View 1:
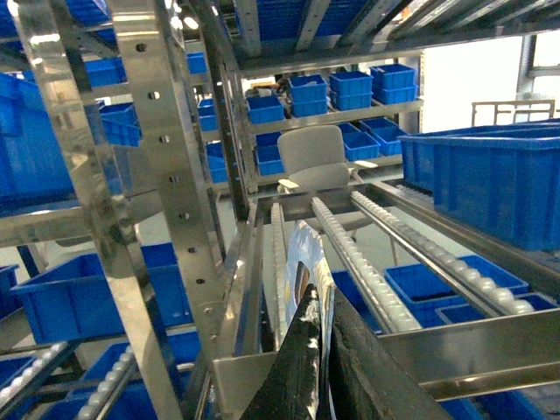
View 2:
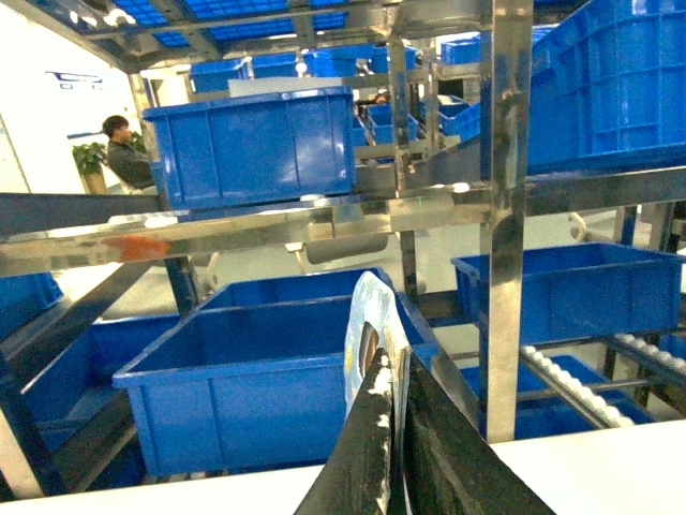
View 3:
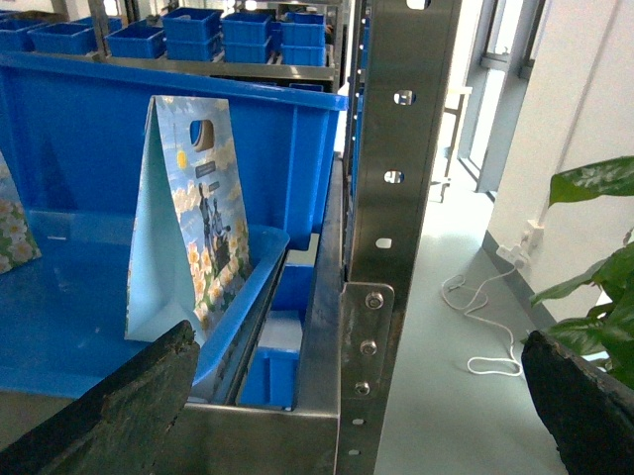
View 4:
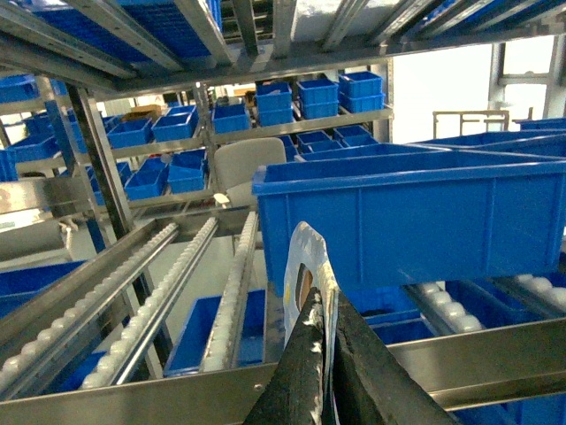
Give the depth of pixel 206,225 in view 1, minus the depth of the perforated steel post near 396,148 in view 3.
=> 22.9 cm
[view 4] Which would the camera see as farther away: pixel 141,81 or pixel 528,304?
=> Pixel 141,81
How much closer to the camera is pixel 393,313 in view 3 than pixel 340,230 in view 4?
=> 21.0 cm
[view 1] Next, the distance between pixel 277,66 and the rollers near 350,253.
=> Approx. 68.5 cm
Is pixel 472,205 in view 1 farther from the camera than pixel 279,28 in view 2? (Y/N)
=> N
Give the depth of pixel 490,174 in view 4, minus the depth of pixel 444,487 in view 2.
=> 42.5 cm
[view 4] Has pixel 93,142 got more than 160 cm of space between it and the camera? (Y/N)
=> N
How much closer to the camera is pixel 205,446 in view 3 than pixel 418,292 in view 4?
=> 36.9 cm
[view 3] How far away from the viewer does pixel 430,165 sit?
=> Approx. 25.2 cm
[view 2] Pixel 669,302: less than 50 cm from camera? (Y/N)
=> N
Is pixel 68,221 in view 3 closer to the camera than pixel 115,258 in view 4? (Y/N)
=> Y
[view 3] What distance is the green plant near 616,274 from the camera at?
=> Approx. 83.9 cm
